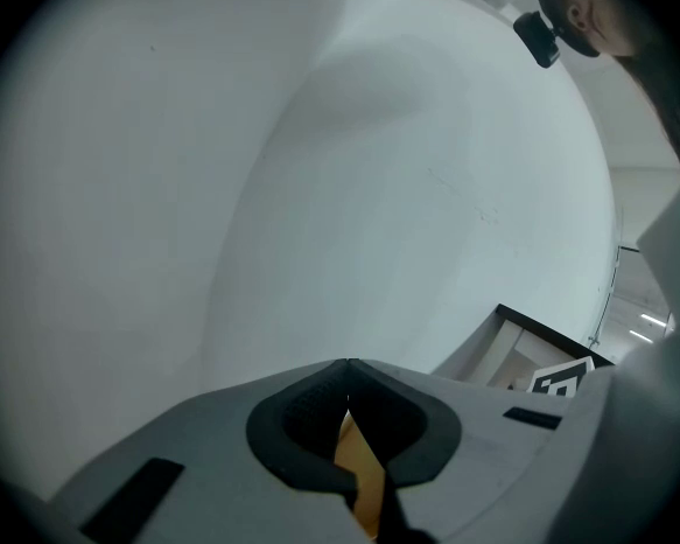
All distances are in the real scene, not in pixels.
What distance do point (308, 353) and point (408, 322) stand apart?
0.628ft

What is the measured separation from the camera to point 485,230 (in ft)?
0.96

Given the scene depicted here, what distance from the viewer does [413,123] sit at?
9.15 inches

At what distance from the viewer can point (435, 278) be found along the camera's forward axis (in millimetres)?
296

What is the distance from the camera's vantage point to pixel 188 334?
8.43 inches

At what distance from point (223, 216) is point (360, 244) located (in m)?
0.21

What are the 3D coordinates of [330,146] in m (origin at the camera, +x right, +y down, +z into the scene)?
(-0.015, -0.186, 0.230)

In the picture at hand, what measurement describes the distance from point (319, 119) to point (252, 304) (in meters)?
0.30

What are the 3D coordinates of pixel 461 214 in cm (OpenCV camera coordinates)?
(22.3, -10.8, 27.7)

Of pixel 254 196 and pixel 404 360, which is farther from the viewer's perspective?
pixel 404 360

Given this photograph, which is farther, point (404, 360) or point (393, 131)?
point (404, 360)

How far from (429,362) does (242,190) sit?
486 millimetres

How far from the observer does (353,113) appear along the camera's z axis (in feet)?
0.73

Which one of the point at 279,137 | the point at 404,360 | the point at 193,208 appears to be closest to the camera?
the point at 193,208

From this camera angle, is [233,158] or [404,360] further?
[404,360]

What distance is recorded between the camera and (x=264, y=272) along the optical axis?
0.845 ft

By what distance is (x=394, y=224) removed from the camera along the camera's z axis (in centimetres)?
26.6

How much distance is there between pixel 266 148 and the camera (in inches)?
8.77

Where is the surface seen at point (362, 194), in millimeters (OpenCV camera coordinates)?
(33, -117, 250)

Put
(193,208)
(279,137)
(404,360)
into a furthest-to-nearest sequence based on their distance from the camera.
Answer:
(404,360), (279,137), (193,208)

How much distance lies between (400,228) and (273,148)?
230 mm

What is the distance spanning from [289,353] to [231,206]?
25.6cm

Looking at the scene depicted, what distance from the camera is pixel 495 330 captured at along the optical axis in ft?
1.19
